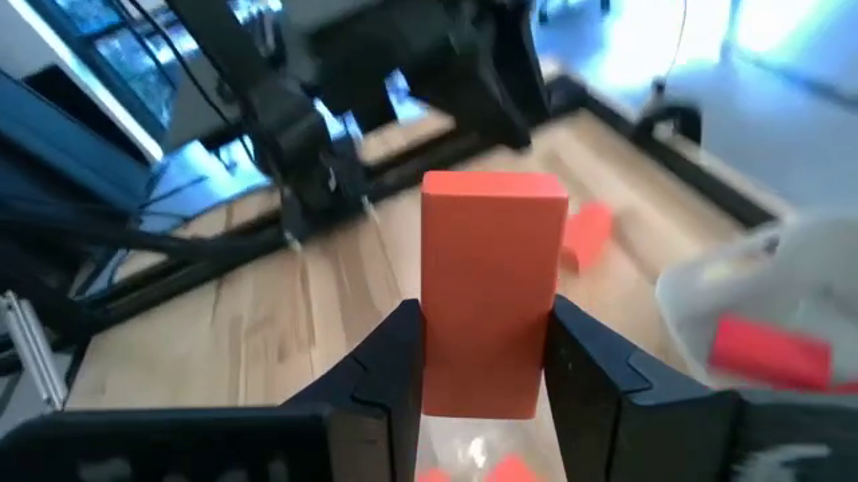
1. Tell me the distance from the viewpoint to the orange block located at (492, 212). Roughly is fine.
9 centimeters
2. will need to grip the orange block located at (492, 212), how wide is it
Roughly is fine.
3 centimeters
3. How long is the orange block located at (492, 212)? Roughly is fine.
6 centimeters
